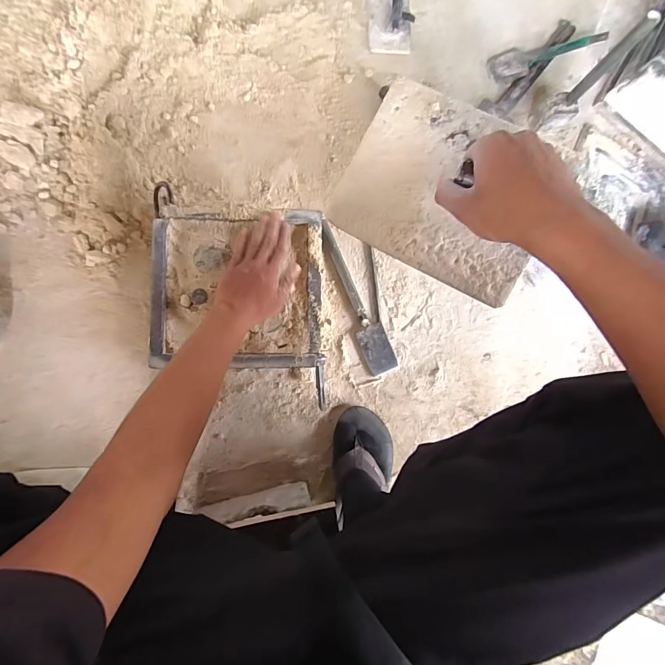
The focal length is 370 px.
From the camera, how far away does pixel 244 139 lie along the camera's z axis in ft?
2.280

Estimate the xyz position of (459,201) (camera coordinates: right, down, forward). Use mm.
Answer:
(105, -109, 309)

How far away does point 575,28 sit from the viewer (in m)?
0.776

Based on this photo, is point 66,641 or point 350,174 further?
point 350,174

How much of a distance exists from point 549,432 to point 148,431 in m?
0.326

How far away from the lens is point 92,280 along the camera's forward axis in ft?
2.076

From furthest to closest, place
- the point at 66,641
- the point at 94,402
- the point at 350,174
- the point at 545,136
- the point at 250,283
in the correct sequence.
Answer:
the point at 545,136, the point at 94,402, the point at 250,283, the point at 350,174, the point at 66,641

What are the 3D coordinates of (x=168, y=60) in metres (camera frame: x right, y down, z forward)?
(-0.286, -0.474, 0.651)

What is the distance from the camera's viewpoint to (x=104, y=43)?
630 millimetres

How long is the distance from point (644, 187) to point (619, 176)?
0.208 feet

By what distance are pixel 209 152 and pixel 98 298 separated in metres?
0.325

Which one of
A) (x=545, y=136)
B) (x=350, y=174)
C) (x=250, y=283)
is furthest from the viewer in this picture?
(x=545, y=136)

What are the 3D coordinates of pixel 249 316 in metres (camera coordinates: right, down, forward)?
(-0.112, -0.022, 0.502)

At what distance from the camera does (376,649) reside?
26.2 centimetres

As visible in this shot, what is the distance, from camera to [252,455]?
0.658 m

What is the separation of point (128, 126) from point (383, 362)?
60.0 cm

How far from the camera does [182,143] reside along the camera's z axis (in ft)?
2.207

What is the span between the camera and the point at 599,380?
11.49 inches

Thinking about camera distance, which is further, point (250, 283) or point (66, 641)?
point (250, 283)

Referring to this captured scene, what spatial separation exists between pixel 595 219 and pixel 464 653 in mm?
340

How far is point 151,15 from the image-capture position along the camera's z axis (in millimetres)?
646

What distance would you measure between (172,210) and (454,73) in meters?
0.629

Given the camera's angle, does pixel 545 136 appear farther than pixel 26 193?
Yes
